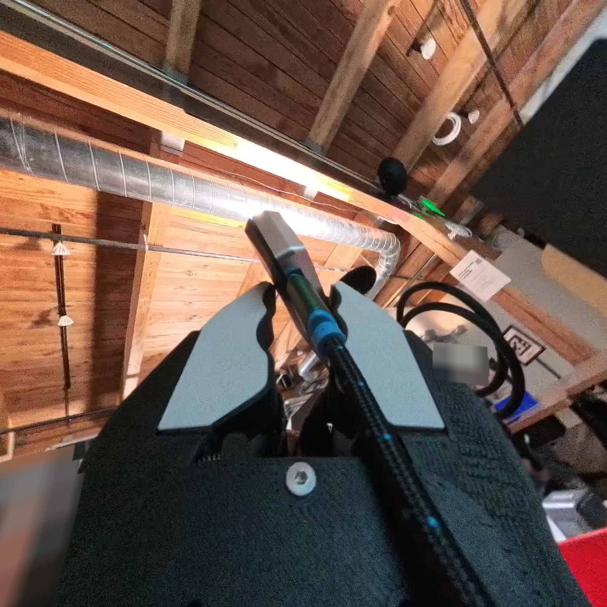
The surface at [538, 353] nearer to the lens than the surface at [605, 15]?
Yes

Which one's nearer, the surface at [130, 50] or the surface at [392, 84]? Reply in plain English.
Measured from the camera, the closer of the surface at [130, 50] and the surface at [392, 84] is the surface at [130, 50].

What is the distance between the camera and the surface at [469, 69]? Reply in plain English.
From where the picture was taken, the surface at [469, 69] is about 2.52 m away.

